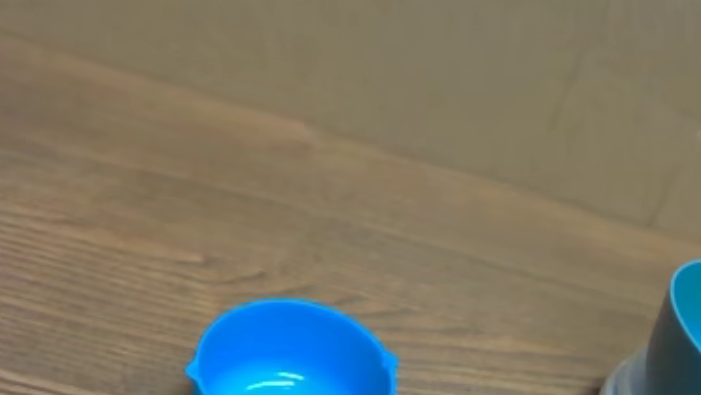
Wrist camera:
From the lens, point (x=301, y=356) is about 31.0 cm away.
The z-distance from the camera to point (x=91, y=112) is 52.5 cm.
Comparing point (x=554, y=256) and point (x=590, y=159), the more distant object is point (x=590, y=159).
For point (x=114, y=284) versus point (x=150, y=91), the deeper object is point (x=150, y=91).
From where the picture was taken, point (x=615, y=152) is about 59.7 cm away.
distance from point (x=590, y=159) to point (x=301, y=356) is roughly 41.6 cm
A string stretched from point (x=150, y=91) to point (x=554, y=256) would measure 39.2 cm.
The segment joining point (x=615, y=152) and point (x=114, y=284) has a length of 47.4 cm.
